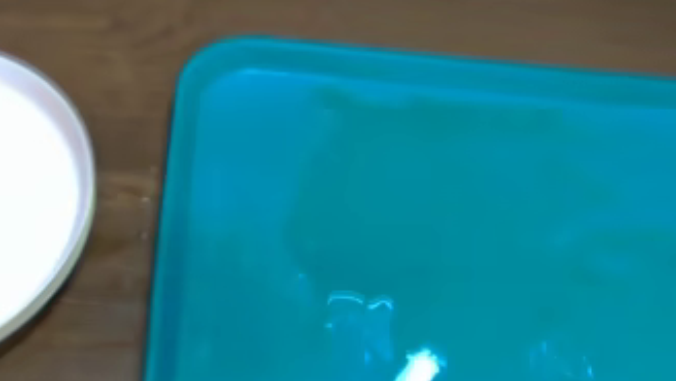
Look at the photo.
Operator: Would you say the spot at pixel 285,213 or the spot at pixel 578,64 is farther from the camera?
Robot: It's the spot at pixel 578,64.
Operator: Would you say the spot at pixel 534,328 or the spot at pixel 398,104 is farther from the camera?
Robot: It's the spot at pixel 398,104.
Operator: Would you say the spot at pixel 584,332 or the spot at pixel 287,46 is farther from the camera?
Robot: It's the spot at pixel 287,46.
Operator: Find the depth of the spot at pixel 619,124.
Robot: About 46.5 cm.
